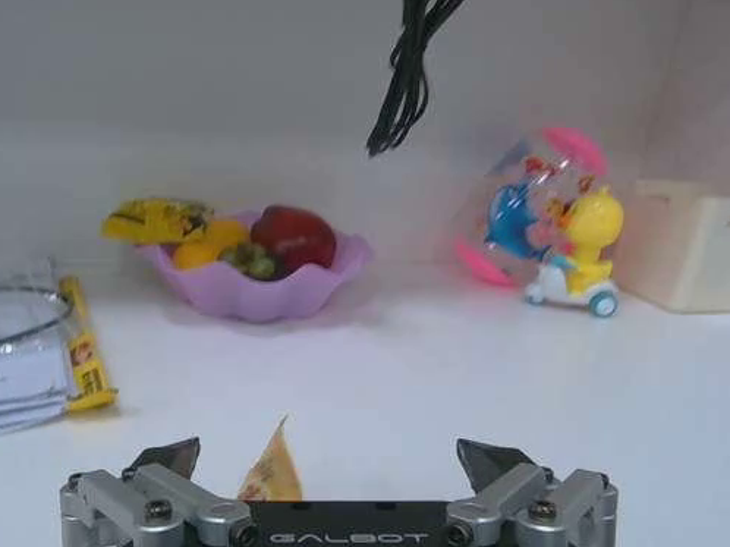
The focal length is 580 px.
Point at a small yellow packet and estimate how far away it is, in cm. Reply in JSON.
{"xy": [153, 220], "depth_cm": 52.0}
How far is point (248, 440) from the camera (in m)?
0.337
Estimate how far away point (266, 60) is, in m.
0.581
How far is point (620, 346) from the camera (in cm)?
51.2
